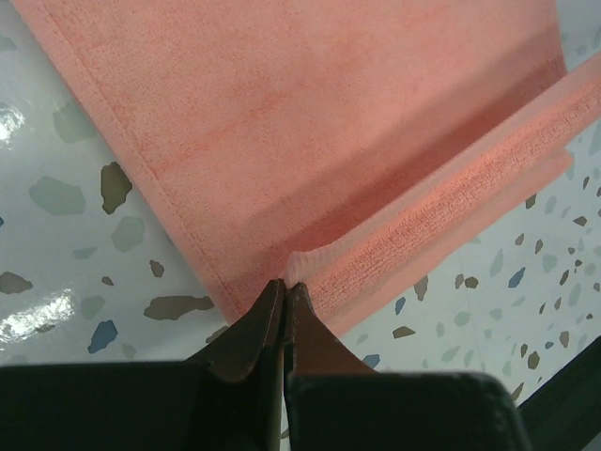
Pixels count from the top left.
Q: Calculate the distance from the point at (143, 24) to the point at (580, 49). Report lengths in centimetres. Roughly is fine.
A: 27 cm
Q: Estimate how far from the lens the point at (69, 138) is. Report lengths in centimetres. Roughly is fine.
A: 14 cm
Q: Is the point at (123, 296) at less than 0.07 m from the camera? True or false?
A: false
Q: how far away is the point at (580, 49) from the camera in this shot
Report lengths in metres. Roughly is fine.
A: 0.25 m
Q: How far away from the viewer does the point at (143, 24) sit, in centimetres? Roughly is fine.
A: 14 cm
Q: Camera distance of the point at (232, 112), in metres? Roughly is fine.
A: 0.16 m
